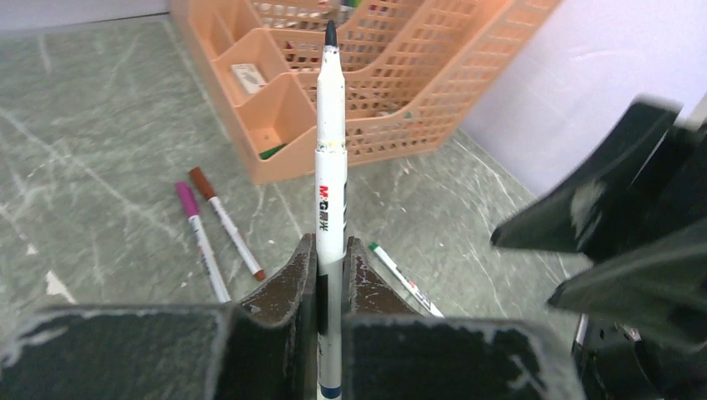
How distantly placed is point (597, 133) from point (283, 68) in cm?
50.8

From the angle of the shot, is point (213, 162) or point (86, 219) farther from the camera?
point (213, 162)

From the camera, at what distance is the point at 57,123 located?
14.00 inches

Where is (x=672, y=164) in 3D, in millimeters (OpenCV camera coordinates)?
(178, -21, 198)

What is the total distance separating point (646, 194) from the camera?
206 millimetres

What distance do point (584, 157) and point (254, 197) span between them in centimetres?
54.9

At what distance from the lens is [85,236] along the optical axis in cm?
30.8

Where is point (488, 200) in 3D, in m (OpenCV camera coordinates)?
(0.217, -0.003, 0.571)

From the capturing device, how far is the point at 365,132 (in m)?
0.44

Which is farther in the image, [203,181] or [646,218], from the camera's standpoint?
[203,181]

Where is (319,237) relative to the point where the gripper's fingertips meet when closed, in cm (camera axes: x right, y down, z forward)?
(-0.4, -0.6, -3.5)

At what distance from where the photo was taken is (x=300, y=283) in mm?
93

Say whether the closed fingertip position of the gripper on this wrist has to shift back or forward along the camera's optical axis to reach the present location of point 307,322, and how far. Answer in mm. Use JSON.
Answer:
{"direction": "back", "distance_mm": 83}

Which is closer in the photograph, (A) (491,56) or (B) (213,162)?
(B) (213,162)

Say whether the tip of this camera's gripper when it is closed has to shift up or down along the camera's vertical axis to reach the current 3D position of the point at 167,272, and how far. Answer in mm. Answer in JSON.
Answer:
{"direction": "down", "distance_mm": 45}

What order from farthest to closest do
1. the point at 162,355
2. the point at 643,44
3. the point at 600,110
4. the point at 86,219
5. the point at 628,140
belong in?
the point at 600,110 > the point at 643,44 > the point at 86,219 > the point at 628,140 > the point at 162,355

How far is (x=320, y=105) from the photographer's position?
103 millimetres

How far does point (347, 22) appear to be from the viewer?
0.49m

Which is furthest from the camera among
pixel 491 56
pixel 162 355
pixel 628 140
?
pixel 491 56

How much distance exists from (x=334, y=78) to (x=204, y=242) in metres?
0.28

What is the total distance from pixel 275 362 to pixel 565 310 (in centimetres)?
15.6

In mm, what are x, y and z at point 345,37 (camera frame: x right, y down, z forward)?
(-10, -234, 509)

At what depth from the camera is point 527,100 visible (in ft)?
2.04

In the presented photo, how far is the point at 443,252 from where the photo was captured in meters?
0.47

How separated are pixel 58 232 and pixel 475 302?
43.3 centimetres

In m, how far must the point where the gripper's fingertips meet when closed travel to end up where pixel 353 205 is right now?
0.30

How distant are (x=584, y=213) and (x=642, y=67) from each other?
45.5 cm
